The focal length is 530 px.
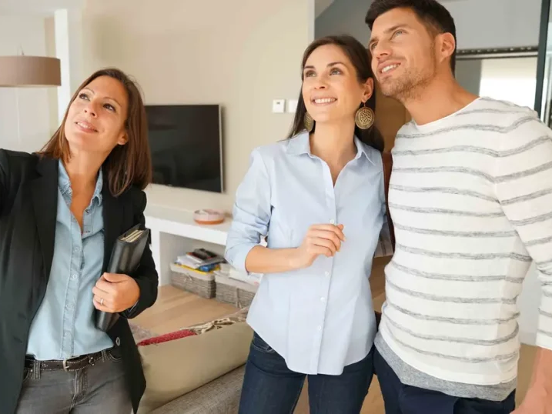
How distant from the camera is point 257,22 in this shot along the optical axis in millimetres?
3919

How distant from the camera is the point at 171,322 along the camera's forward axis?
3.71 meters

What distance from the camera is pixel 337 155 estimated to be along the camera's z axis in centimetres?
136

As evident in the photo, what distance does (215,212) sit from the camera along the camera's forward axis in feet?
13.8

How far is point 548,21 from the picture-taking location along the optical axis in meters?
3.33

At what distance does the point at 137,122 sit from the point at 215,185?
2.94 metres

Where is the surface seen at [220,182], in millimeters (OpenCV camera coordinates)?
(-448, -195, 4256)

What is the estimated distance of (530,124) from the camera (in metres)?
1.05

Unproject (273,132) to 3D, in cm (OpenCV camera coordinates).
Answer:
(-2, -55, 397)

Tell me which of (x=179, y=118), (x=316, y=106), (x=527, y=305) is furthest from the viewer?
(x=179, y=118)

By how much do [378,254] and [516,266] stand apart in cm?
37

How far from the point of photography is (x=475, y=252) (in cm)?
107

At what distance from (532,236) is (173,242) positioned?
147 inches

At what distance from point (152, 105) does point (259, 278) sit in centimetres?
192

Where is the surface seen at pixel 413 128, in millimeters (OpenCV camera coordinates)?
(314, -179, 1247)

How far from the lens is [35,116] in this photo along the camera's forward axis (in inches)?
223

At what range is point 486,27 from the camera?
4.65 m

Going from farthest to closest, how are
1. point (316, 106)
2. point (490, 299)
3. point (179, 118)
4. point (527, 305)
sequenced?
point (179, 118) > point (527, 305) > point (316, 106) > point (490, 299)

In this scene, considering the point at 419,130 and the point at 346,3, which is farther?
the point at 346,3

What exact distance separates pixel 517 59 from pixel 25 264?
178 inches

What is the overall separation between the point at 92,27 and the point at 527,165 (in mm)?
5001

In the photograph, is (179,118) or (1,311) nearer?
(1,311)
